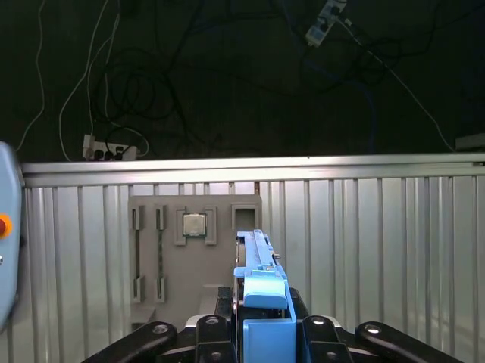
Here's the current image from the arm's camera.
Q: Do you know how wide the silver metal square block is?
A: 3.5 centimetres.
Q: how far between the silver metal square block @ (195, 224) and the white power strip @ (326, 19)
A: 124.2 centimetres.
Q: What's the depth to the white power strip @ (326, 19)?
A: 130.6 centimetres.
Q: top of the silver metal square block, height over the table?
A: 2.1 centimetres.
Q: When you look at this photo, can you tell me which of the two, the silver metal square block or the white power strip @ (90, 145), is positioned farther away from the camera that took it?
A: The white power strip.
